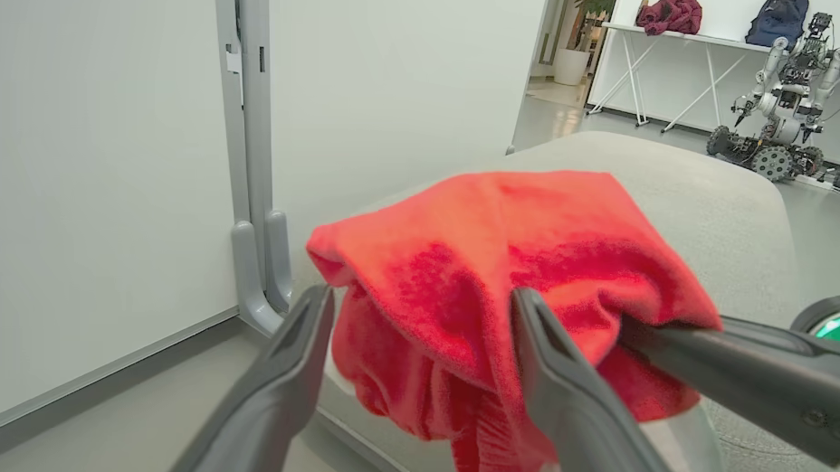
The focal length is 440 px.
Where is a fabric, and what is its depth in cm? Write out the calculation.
Pixel: (779, 20)
Endpoints: (762, 8), (802, 26)
Apparent size = √((802 - 762)² + (26 - 8)²) = 44 px
Real size ≈ 30.5 cm
Distance from the camera = focal length · real size / apparent size = 440 · 30.5 / 44 = 305.0 cm
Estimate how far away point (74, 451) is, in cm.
58.4
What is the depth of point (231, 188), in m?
0.689
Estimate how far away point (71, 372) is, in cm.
58.8
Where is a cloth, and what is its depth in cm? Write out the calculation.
Pixel: (674, 13)
Endpoints: (639, 12), (701, 11)
Apparent size = √((701 - 639)² + (12 - 11)²) = 62 px
Real size ≈ 44.1 cm
Distance from the camera = focal length · real size / apparent size = 440 · 44.1 / 62 = 313.0 cm
